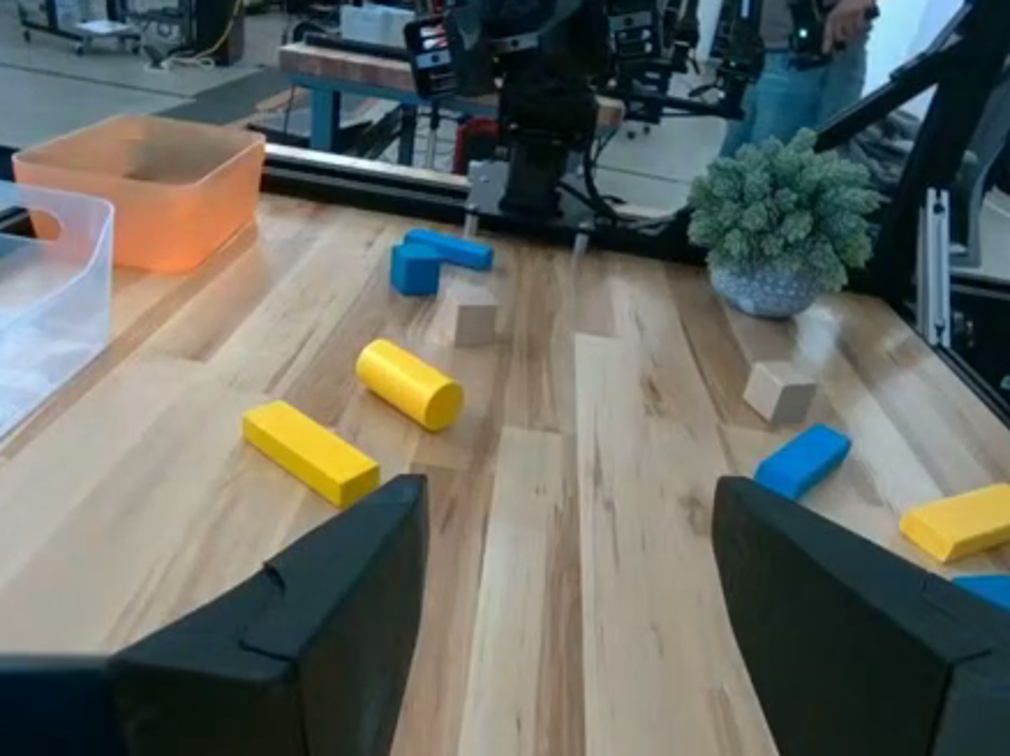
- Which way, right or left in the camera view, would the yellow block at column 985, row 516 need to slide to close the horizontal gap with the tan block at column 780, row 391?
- left
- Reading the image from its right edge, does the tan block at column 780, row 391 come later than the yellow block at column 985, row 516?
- yes
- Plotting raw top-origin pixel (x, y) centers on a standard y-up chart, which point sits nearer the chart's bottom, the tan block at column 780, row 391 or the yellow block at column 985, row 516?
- the tan block
